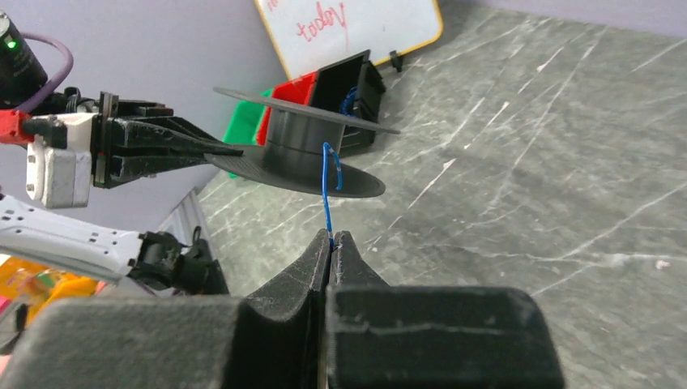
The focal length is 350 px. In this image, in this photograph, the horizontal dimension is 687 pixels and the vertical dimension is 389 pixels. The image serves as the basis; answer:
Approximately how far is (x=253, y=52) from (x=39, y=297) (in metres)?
0.841

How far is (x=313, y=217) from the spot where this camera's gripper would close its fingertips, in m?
0.471

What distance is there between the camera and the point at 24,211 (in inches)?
19.89

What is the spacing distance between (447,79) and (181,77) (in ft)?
1.848

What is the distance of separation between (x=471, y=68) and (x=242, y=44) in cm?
50.9

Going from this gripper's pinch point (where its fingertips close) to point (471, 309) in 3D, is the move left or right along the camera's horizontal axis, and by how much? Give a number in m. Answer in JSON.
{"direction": "right", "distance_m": 0.017}

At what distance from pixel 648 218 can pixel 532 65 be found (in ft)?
0.899

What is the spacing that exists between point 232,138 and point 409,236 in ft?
1.631

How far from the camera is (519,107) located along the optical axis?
19.52 inches

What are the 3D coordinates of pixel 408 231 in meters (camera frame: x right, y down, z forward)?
(0.083, 0.054, 0.497)

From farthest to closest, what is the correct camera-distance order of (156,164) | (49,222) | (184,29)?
(184,29) → (49,222) → (156,164)

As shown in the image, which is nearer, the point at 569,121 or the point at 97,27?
the point at 569,121

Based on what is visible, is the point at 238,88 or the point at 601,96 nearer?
the point at 601,96

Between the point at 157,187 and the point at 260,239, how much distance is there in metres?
0.380

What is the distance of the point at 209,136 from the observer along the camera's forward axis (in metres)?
0.376

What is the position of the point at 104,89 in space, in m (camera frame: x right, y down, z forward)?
(-0.500, -0.211, 0.709)

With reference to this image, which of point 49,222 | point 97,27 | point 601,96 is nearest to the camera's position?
point 601,96

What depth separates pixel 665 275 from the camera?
322 mm

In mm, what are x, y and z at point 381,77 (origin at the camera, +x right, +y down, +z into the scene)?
(60, -214, 652)

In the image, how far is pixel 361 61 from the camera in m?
0.648

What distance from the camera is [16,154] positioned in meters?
0.685

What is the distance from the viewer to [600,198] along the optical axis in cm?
38.3

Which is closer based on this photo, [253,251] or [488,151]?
[488,151]

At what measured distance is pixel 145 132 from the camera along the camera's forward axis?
29.9 centimetres

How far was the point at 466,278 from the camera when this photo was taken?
421 mm

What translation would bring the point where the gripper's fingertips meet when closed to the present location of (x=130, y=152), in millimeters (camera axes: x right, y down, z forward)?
(-182, -53, 148)

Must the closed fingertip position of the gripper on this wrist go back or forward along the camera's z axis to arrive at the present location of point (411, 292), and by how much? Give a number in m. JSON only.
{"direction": "back", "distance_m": 0.115}
